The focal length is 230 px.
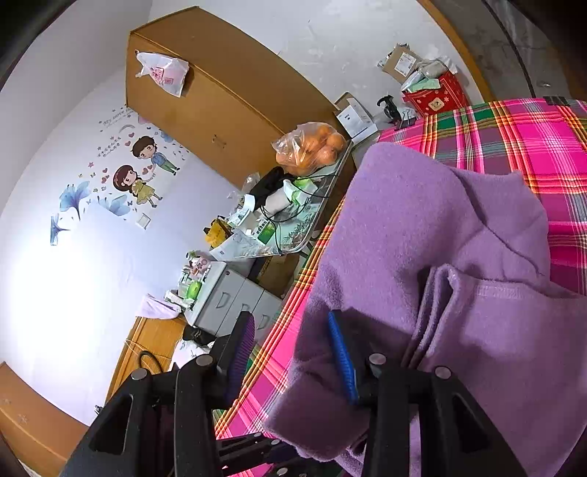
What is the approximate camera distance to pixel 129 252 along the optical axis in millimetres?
1281

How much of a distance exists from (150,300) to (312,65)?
181.8cm

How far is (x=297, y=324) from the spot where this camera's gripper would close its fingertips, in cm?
16.5

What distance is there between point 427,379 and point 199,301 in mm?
1297

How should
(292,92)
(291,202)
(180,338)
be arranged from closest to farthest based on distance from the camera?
(291,202) < (292,92) < (180,338)

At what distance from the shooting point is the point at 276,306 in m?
1.391

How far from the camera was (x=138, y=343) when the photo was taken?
117.4cm

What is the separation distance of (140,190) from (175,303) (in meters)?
0.869

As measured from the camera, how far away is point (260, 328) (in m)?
1.322

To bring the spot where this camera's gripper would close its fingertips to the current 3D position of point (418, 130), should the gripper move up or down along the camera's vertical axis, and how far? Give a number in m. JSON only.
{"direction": "up", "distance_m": 0.267}

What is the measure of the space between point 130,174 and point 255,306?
4.394 ft

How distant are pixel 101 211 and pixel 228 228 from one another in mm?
985

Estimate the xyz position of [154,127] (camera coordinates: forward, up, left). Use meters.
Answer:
(1.349, 1.062, 1.105)

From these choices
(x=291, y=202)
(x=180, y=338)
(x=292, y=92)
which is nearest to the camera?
(x=291, y=202)

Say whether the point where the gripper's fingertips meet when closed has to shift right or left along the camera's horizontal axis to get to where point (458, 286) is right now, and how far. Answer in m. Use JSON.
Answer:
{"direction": "right", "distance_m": 0.080}

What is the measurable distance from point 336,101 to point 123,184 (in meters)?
1.619

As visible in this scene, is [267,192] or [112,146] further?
[112,146]

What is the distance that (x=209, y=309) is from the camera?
1.163 meters

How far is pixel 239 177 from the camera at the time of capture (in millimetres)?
1570

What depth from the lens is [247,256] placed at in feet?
3.286

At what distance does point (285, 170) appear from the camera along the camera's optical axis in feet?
3.228

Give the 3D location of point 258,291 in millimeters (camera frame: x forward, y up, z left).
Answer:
(1328, -198, 195)

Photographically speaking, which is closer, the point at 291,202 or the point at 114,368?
the point at 291,202

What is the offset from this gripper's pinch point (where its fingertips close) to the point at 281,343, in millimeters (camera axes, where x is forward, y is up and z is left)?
(157, -78, 13)

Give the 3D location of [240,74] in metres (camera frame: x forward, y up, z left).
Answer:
(0.885, 0.980, 0.271)

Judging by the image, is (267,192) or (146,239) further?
(146,239)

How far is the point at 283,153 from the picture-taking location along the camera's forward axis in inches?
34.32
